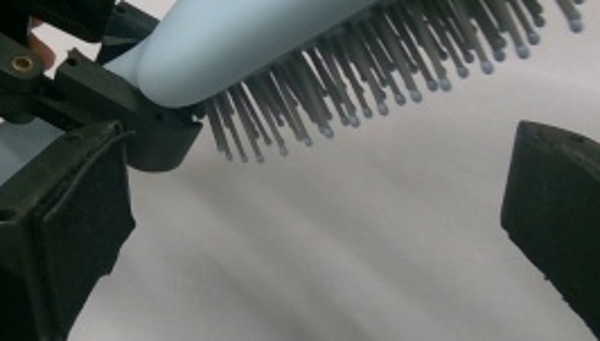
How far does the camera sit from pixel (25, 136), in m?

0.152 metres.

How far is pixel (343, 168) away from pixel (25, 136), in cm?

11.6 centimetres.

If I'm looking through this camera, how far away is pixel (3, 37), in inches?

4.6 inches.

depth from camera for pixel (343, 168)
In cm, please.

20.0 centimetres.

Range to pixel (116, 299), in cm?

18.5 centimetres.

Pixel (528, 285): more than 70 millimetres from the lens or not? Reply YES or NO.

YES.

